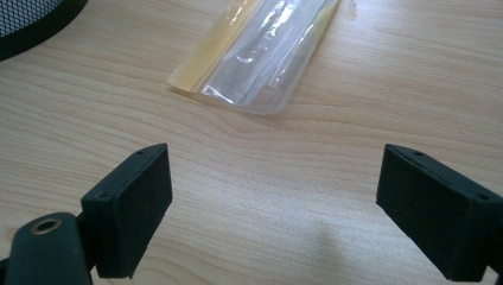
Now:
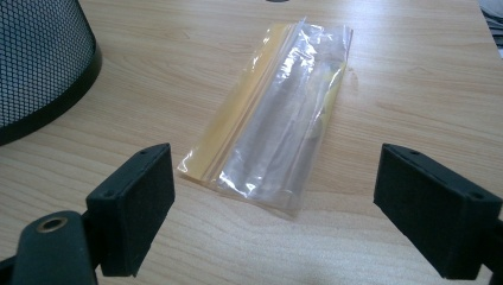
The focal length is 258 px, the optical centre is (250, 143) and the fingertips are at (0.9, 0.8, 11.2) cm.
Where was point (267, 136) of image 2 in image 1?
[257, 53]
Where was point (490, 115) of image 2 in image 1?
[491, 38]
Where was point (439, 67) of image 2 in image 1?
out of view
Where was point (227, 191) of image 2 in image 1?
[215, 102]
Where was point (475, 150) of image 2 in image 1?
[471, 69]
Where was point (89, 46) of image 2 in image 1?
out of view
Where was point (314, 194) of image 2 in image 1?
[304, 106]
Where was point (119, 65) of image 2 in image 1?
out of view
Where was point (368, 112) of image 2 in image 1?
[364, 35]
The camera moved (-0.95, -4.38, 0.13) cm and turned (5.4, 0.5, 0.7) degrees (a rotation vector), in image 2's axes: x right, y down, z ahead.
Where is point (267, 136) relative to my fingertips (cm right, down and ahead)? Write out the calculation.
In image 1: (257, 53)
Lens distortion: small
With the camera's turn undone = (257, 53) rotated by (-5.4, -0.5, -0.7) degrees = (254, 79)
Parallax in y = 79 - 136 = -57 px
Pixels from centre = 79 - 143 = -64 px
Depth = (focal length * move down - pixels from centre * move ahead) / parallax = (258 * (-4.38) - (-64) * 0.13) / (-57) = (-1130.04 - (-8.32)) / (-57) = -1121.72 / (-57) = 19.7 cm
Right of the camera = (x - centre x) * depth / focal length = (267 - 250) * 19.7 / 258 = 1.3 cm
Down from the camera = (y - centre y) * depth / focal length = (136 - 143) * 19.7 / 258 = -0.5 cm
From the fingertips = (right, down, depth) - fingertips = (1.3, -0.5, 19.7) - (0.9, 0.8, 11.2) = (0.4, -1.3, 8.5) cm
Would closing now pinch that exact spot? no
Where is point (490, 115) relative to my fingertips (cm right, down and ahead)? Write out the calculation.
In image 1: (491, 38)
Lens distortion: small
With the camera's turn undone = (491, 38) rotated by (-5.4, -0.5, -0.7) degrees = (478, 63)
Parallax in y = 63 - 115 = -52 px
Pixels from centre = 63 - 143 = -80 px
Depth = (focal length * move down - pixels from centre * move ahead) / parallax = (258 * (-4.38) - (-80) * 0.13) / (-52) = (-1130.04 - (-10.4)) / (-52) = -1119.64 / (-52) = 21.5 cm
Right of the camera ≈ 20.2 cm
Down from the camera ≈ -2.3 cm
From the fingertips = (right, down, depth) - fingertips = (20.2, -2.3, 21.5) - (0.9, 0.8, 11.2) = (19.3, -3.1, 10.3) cm
Would closing now pinch that exact spot? no
